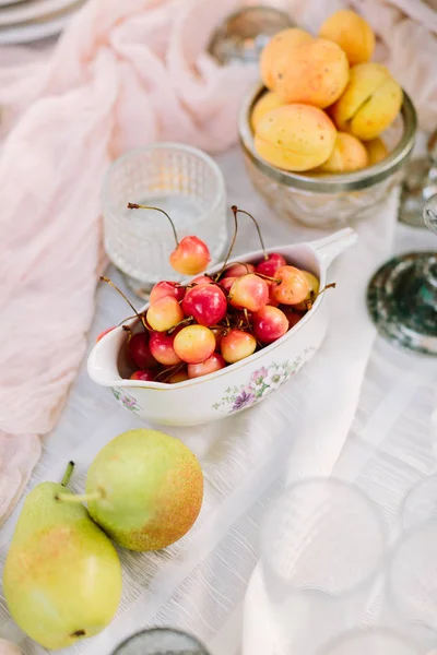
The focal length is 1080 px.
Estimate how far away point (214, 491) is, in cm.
67.8
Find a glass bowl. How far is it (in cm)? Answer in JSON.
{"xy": [321, 187], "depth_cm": 73.0}
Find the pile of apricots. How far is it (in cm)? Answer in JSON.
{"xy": [323, 99], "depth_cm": 73.3}
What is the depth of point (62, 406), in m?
0.720
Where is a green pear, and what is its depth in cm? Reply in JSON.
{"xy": [144, 489], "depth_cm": 60.6}
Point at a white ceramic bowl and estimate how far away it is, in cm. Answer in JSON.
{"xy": [236, 374], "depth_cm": 65.4}
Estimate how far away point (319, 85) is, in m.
0.725
